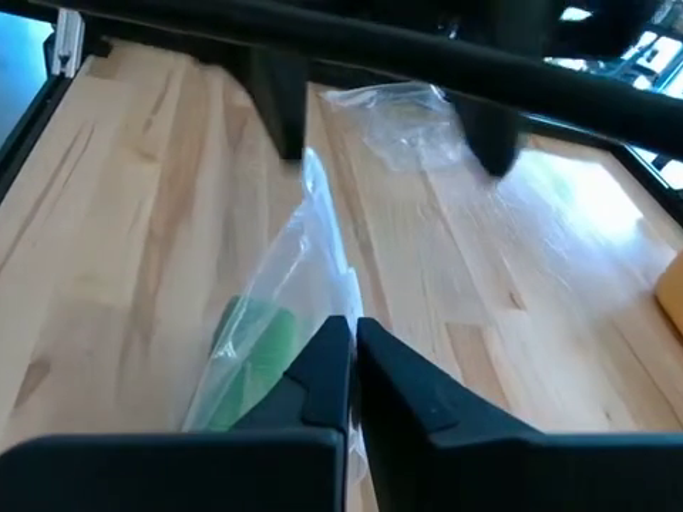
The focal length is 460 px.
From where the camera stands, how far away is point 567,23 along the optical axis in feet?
0.522

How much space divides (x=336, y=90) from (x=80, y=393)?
1.509ft

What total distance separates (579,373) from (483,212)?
0.600 ft

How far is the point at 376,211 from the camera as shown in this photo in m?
0.427

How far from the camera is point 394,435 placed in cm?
7.1

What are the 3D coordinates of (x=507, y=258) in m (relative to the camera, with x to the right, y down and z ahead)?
(0.154, 0.002, 0.441)

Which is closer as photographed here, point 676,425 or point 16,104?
point 676,425

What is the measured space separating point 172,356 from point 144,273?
6.6cm

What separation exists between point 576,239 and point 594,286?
71 mm

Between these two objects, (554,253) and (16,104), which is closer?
(554,253)

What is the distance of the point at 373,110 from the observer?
1.769 ft

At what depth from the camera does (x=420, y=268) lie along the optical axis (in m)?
0.390

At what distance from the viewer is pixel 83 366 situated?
241 mm

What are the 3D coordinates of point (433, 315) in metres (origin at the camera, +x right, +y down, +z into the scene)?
(0.069, 0.045, 0.357)

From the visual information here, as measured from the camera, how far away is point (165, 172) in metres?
0.372

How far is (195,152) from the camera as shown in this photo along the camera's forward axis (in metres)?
0.403

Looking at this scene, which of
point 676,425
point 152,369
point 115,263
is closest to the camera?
point 152,369

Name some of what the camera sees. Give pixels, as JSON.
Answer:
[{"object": "green bandage", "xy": [259, 356]}]
